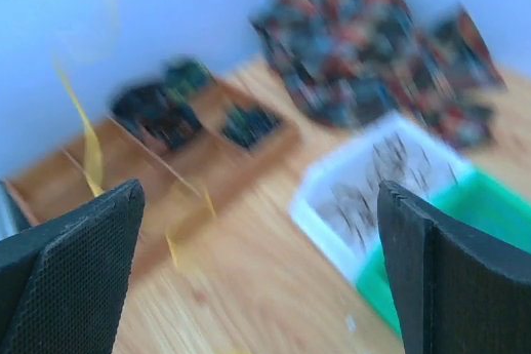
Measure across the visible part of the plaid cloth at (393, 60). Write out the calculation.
True size ≈ 42.2 cm
Opposite edges: (261, 38), (500, 78)
Size in pixels = √((500 − 261)² + (78 − 38)²) = 242 px
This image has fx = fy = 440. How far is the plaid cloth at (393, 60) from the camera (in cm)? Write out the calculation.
Distance = focal length × true size ÷ size in pixels = 440 × 42.2 ÷ 242 = 76.7 cm
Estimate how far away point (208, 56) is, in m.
0.825
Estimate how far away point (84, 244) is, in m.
0.102
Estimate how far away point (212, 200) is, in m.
0.568
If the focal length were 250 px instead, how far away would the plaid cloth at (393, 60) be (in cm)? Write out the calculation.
Distance = focal length × true size ÷ size in pixels = 250 × 42.2 ÷ 242 = 43.6 cm
